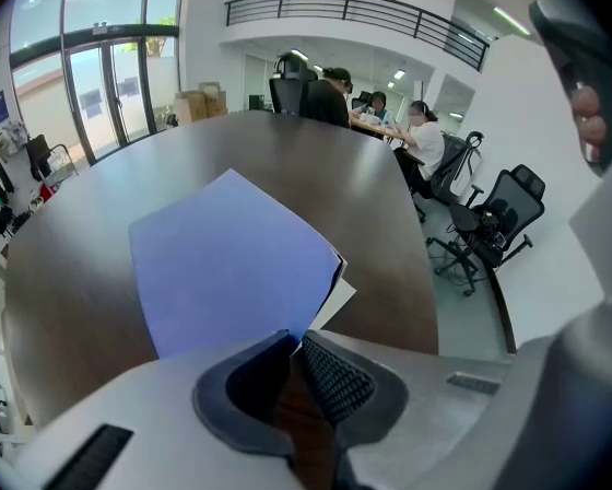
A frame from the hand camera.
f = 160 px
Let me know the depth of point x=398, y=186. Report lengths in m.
Its depth is about 0.359 meters.
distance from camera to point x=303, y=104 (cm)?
Depth: 94.9 centimeters.
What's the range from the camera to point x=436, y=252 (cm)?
Looks like 157.2 centimeters.
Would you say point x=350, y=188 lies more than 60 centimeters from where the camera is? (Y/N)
N
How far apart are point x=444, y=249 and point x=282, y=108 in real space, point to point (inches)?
Just about 87.1 inches.
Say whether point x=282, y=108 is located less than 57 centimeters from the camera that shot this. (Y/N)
N
